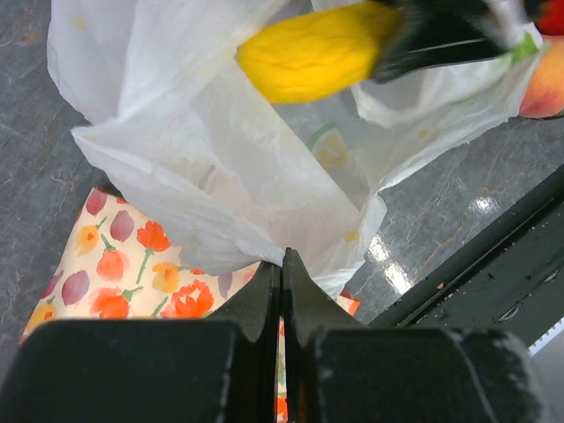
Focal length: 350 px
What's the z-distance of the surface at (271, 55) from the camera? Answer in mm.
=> 199 mm
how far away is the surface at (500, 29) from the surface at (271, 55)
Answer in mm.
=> 119 mm
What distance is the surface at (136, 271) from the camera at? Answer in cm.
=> 32.5 cm
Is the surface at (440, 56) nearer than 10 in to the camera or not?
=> yes
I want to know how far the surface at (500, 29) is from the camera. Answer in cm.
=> 17.3 cm
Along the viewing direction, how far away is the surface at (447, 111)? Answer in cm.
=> 26.7 cm
